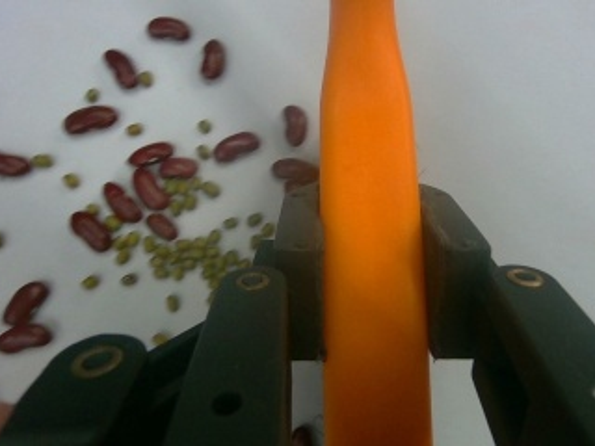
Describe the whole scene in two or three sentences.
A dark gripper is holding a long, smooth orange object upright in the view. Behind it, dark red kidney-shaped beans and small round green beans are scattered over a white surface, mostly on the left. The right side of the surface is mostly bare.
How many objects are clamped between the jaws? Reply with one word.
One
From this vantage point, how far off is point (404, 145)?
8.4 cm or so.
At what distance from the camera does the handle @ (363, 140) appear?
I'd say 8.2 cm.
Does point (328, 249) sit beyond the 4.1 cm mark from the camera? Yes or no?
yes
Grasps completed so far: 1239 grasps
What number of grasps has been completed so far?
So far, 1239 grasps have been completed.
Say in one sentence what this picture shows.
The picture shows a dark gripper grasping a long orange object above a white surface scattered with red and green beans.
